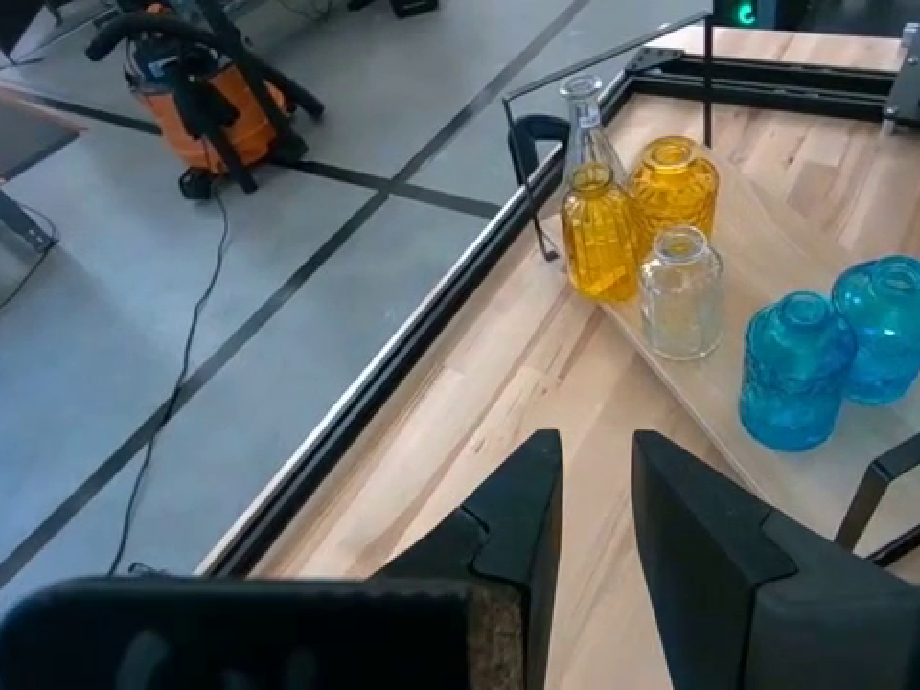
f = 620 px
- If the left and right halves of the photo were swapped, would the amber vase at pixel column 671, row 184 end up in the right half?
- No.
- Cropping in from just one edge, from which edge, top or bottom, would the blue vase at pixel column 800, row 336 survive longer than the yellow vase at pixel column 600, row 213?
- Top.
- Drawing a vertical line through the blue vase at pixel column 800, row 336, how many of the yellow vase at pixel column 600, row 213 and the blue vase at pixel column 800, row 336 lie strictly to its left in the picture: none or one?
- One.
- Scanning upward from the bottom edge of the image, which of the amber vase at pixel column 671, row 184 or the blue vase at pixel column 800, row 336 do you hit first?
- The blue vase.
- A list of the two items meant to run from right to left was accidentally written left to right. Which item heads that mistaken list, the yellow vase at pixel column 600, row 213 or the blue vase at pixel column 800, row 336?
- The yellow vase.
